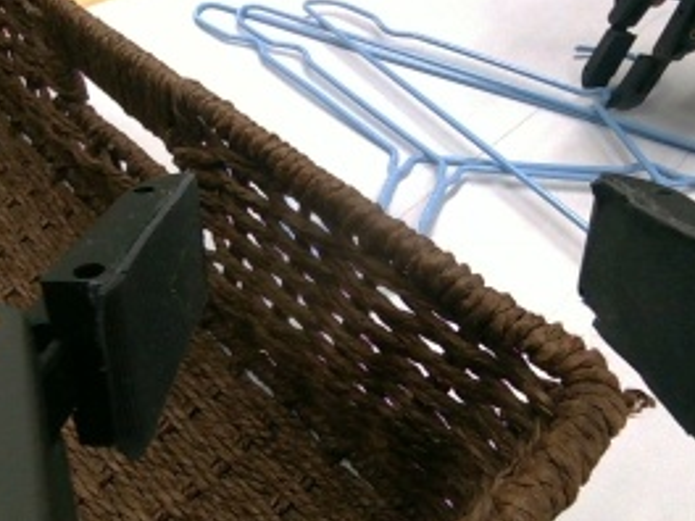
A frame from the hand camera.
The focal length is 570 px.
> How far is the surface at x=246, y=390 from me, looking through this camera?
Looks like 9.0 in.
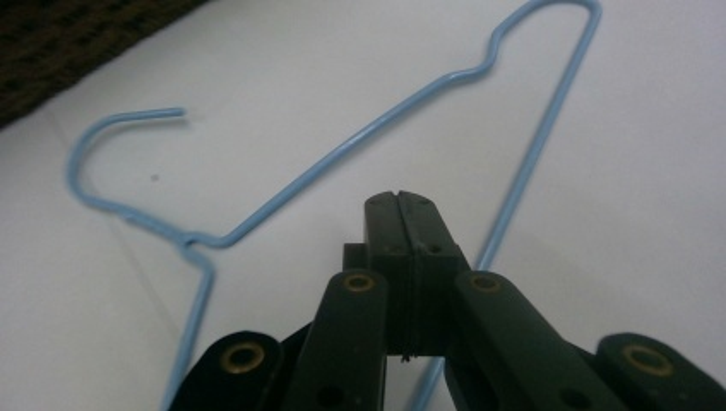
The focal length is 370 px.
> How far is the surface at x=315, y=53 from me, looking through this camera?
Looks like 7.8 in.
